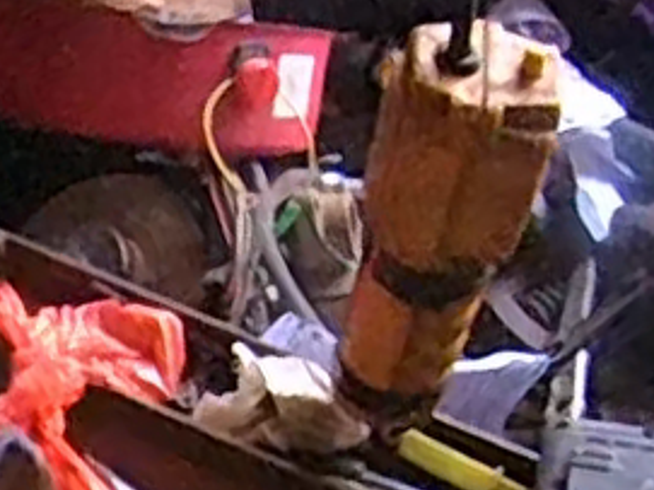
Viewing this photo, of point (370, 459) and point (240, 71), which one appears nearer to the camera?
point (370, 459)

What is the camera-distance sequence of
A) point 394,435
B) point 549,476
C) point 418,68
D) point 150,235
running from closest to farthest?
point 418,68, point 549,476, point 394,435, point 150,235

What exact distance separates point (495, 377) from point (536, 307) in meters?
0.15

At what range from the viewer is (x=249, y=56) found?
0.78 metres

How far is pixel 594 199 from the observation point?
939mm

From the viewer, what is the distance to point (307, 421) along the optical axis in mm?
657

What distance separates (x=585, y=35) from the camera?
1.08 m

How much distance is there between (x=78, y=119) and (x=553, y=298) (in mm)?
346

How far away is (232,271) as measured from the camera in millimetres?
763

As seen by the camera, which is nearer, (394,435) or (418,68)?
(418,68)

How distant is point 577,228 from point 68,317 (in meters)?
0.39

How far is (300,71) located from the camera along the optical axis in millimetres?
815

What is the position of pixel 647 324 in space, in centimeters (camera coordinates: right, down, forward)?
(22.2, 5.5, 95.5)

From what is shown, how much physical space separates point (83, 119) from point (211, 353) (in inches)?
7.18

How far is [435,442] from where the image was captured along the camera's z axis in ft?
2.18

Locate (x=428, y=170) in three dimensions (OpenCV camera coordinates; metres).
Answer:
(0.037, -0.027, 0.505)

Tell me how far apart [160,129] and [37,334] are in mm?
142

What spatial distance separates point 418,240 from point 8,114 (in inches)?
14.83

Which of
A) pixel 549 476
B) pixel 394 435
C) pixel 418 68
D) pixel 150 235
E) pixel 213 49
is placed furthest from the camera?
pixel 150 235

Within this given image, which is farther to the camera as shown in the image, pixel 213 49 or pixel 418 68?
pixel 213 49

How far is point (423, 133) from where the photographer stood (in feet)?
1.63

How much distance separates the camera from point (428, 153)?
50.1cm

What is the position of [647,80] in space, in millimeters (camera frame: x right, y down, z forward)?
(245, -125, 1056)
